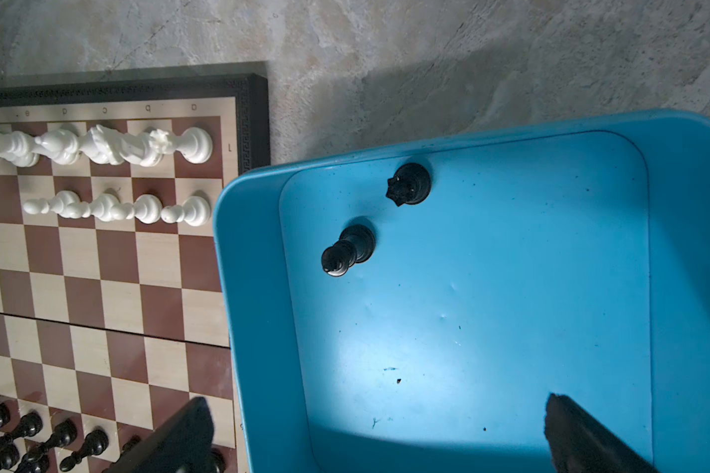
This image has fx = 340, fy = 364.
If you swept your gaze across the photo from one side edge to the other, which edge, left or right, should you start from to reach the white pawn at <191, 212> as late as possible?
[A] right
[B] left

[A]

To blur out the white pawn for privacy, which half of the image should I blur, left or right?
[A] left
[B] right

[A]

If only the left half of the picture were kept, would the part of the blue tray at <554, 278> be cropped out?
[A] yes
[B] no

[A]

